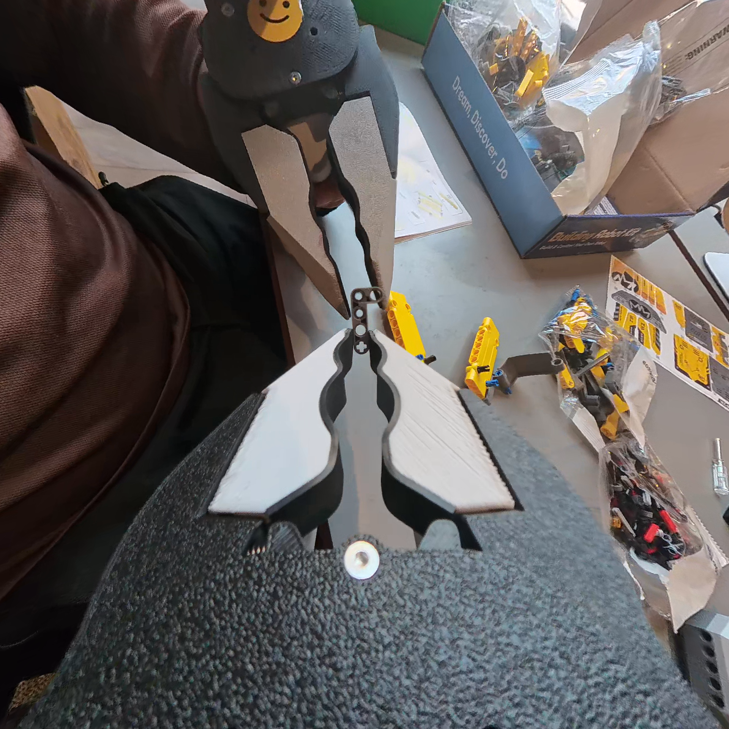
sensor-to-pixel (20, 554) distance:
18 centimetres
front-most of pixel (133, 202), pixel (669, 588):
Pixel (669, 588)
camera-nearest of pixel (428, 60) and pixel (91, 146):
Pixel (428, 60)
which nearer pixel (240, 46) or pixel (398, 176):
Pixel (240, 46)
Euclidean pixel (133, 202)–pixel (20, 554):
30 centimetres
